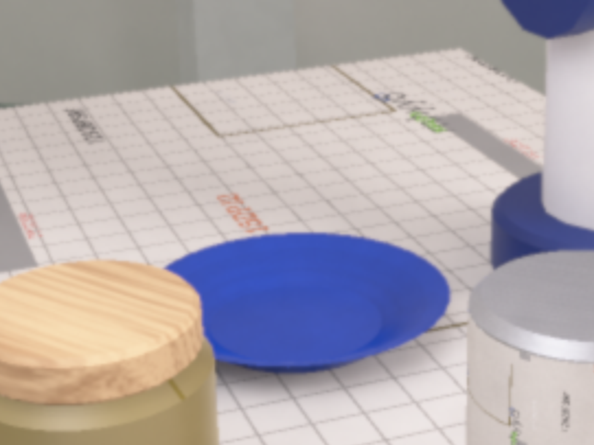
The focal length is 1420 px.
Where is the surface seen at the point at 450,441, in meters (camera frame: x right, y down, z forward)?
(0.062, 0.088, 0.572)

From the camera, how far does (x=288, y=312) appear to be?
0.676m

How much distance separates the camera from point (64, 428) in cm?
39.5

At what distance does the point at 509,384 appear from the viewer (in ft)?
1.394

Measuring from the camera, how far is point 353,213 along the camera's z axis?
0.799m

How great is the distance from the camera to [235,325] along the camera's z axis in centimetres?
66.5

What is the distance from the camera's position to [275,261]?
713mm

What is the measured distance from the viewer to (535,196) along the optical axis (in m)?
0.720

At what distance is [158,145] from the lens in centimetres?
91.7

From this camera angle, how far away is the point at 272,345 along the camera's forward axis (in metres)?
0.646
